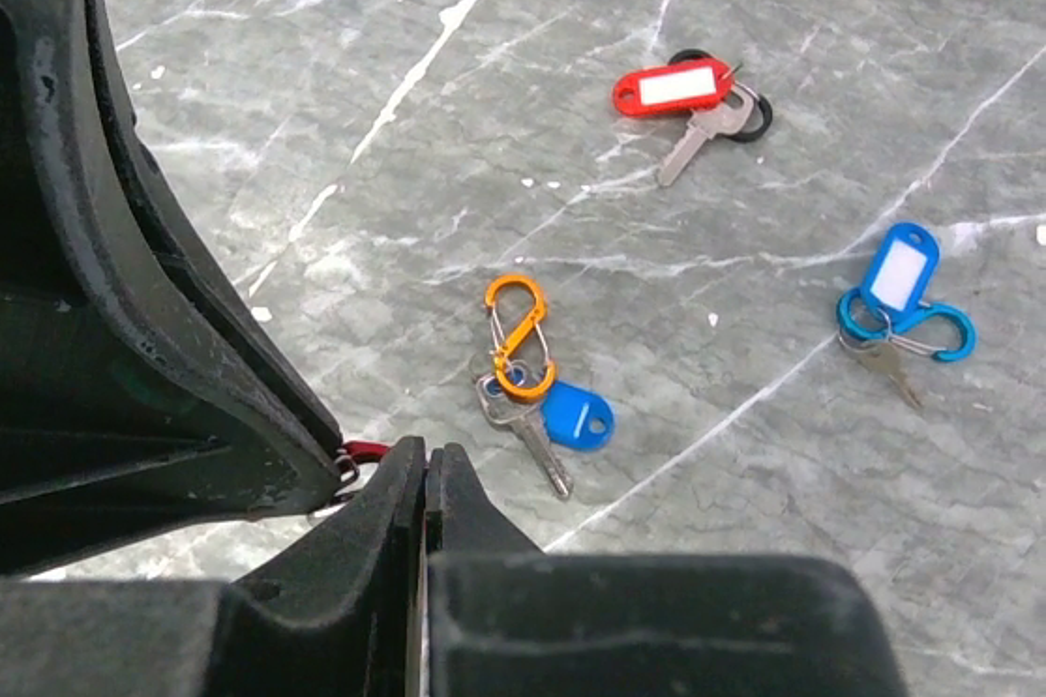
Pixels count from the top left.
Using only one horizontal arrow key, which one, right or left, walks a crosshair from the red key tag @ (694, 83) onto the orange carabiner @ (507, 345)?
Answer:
Left
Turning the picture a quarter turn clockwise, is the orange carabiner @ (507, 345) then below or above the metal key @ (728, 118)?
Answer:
Above
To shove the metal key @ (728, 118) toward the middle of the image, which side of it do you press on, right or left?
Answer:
Right
